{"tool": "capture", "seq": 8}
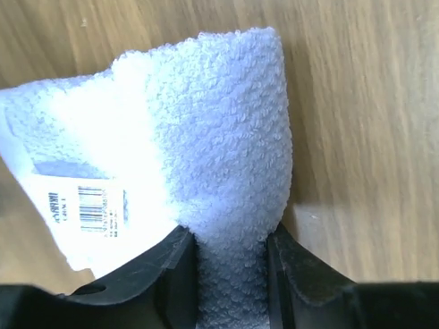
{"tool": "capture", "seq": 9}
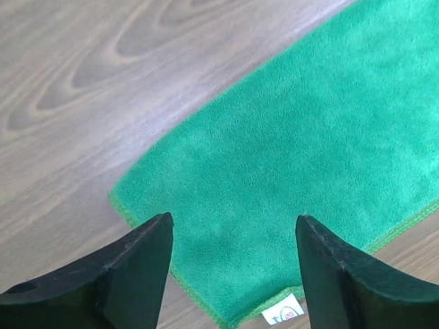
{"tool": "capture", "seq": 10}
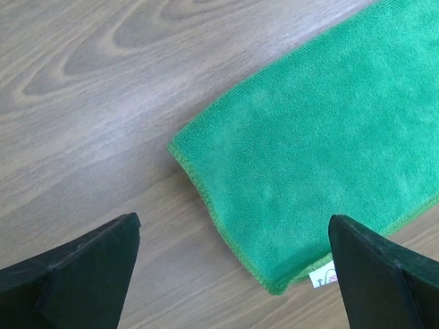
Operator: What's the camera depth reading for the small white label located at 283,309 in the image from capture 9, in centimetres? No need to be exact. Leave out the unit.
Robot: 24
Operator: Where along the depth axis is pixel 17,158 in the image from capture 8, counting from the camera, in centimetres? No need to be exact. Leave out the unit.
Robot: 16
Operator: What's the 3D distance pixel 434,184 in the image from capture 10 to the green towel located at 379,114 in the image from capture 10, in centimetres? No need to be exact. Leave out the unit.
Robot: 7
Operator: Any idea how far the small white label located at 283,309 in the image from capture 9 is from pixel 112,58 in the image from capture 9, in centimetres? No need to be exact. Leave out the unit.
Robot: 20
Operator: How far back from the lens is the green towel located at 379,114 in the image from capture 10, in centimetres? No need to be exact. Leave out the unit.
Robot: 24
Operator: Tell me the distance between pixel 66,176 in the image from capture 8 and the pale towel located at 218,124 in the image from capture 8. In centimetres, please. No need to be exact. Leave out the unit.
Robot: 8
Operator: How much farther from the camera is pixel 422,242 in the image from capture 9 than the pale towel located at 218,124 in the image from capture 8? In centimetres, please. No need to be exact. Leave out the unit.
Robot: 13
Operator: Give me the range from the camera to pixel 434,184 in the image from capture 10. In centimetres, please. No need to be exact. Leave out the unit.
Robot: 25
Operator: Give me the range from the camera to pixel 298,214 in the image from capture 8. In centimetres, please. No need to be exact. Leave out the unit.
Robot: 16
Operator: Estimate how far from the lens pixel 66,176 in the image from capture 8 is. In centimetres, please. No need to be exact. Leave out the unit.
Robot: 16
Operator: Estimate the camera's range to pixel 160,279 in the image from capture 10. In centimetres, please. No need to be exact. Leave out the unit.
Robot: 25
